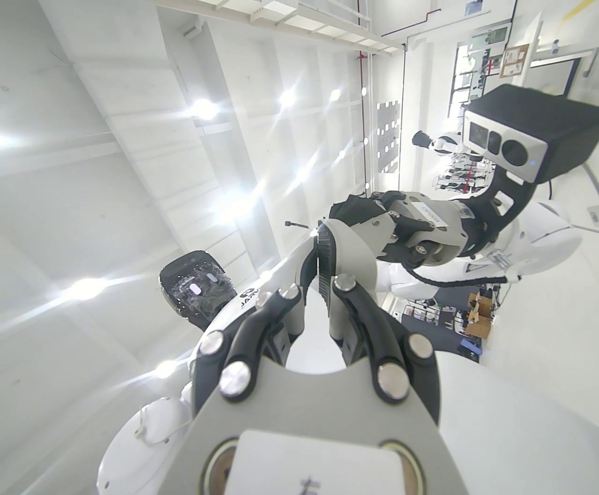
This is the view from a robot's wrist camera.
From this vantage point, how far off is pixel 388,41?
5.66 metres
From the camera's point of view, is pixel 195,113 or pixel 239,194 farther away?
Pixel 239,194
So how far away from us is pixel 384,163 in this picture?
7.26 metres
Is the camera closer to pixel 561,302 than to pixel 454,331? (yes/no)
Yes
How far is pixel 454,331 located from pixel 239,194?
5.32 metres
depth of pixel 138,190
3.23 metres
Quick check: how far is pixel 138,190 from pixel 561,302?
5.24 metres
